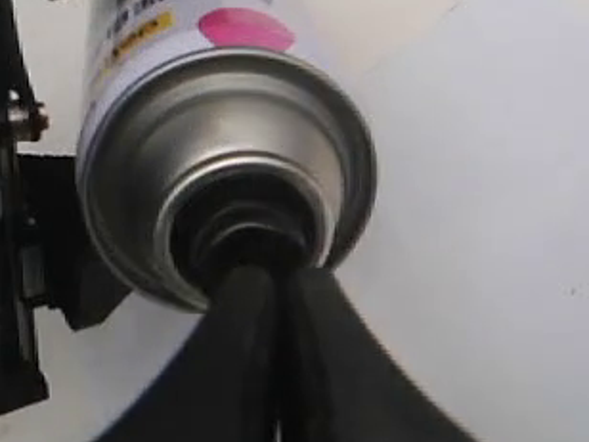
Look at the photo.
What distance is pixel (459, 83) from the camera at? roughly 340 mm
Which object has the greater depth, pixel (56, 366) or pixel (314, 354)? pixel (56, 366)
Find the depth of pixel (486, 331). roughly 299 mm
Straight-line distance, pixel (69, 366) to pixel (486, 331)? roughly 170 mm
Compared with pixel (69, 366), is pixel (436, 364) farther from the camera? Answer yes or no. no
